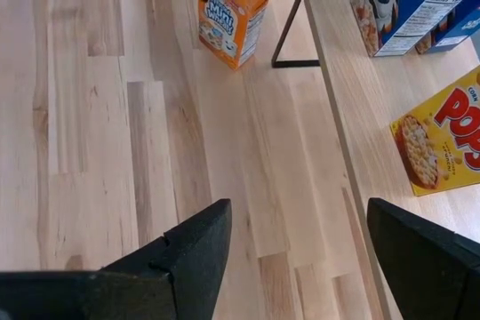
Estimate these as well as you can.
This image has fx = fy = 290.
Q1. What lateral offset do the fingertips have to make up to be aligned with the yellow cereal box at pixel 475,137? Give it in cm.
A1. right by 12.5

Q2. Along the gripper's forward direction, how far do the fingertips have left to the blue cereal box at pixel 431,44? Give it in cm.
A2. 22.0

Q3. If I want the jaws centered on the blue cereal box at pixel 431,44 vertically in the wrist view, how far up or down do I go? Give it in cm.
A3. up by 6.4

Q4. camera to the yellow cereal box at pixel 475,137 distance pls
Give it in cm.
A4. 19.5

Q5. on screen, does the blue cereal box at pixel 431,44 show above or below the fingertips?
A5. above

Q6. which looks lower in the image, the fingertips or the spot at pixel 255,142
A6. the fingertips

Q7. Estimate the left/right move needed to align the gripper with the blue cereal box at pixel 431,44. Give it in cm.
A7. right by 14.9

